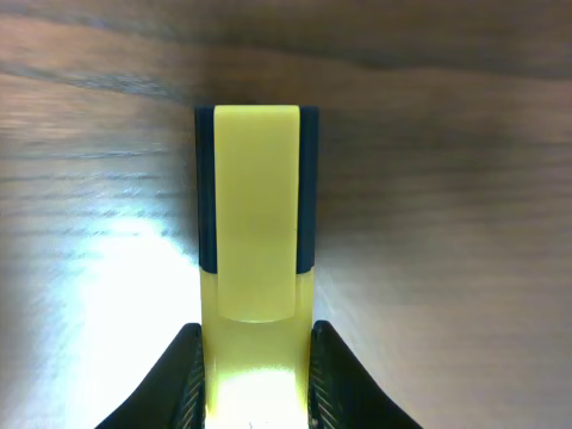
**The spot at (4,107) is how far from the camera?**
~10.5 centimetres

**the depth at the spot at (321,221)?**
~12.3 centimetres

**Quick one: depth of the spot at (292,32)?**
~10.8 centimetres

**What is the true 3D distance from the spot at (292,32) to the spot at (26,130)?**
~8.2 centimetres

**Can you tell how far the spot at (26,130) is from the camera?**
~10.7 centimetres

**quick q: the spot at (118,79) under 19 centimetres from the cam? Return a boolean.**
true

